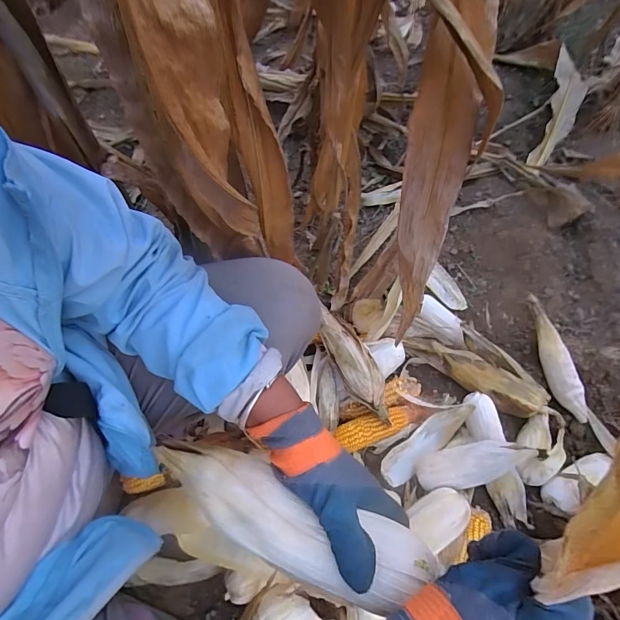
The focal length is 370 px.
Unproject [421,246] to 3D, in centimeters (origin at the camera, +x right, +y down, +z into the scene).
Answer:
(13.5, -7.7, 44.7)

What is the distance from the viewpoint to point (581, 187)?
102.0 cm

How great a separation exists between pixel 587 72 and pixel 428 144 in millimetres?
1369

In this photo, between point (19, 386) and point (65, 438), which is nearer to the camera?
point (19, 386)

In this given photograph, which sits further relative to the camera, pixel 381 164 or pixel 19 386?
pixel 381 164

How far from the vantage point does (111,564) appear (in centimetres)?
33.5

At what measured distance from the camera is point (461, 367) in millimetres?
716

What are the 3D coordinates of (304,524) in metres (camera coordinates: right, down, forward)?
(-0.004, 0.167, 0.291)

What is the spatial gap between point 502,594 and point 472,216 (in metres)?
0.92

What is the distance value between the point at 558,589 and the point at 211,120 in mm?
312

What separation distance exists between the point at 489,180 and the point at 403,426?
0.75 m

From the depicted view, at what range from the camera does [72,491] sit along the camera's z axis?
35.0cm

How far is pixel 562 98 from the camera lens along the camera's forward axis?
108.4cm

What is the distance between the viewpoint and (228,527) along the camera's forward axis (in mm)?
304

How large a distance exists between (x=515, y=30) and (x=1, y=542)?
6.124 ft

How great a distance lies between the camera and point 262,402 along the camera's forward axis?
323 millimetres

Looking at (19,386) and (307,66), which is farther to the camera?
(307,66)

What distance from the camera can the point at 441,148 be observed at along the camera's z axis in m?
0.41

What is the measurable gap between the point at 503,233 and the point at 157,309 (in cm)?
89.4

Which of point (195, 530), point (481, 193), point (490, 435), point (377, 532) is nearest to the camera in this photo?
point (377, 532)

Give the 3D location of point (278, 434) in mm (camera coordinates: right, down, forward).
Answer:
(-27, 105, 316)

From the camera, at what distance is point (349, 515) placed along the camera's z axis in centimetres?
28.1

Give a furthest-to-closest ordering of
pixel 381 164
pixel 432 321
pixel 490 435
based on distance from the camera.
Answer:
pixel 381 164, pixel 432 321, pixel 490 435
